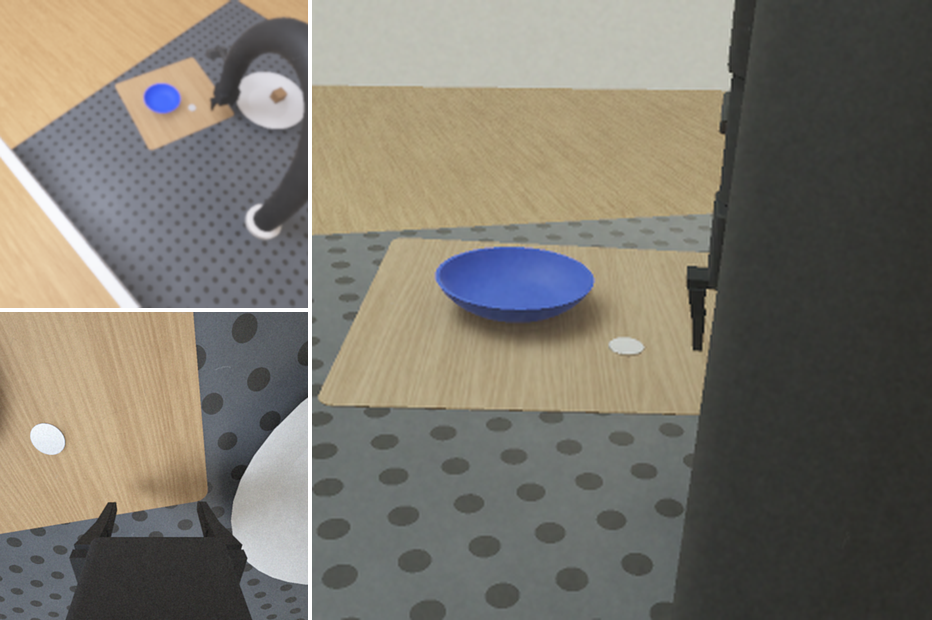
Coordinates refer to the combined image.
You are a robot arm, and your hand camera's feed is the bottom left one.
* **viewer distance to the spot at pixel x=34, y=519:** 19 cm.
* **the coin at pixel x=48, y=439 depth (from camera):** 15 cm.
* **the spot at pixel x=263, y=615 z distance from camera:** 30 cm.
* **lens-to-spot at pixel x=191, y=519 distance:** 20 cm.
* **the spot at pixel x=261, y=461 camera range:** 15 cm.
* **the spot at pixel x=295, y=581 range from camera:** 21 cm.
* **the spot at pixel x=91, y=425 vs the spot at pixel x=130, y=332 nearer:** The spot at pixel x=130, y=332.
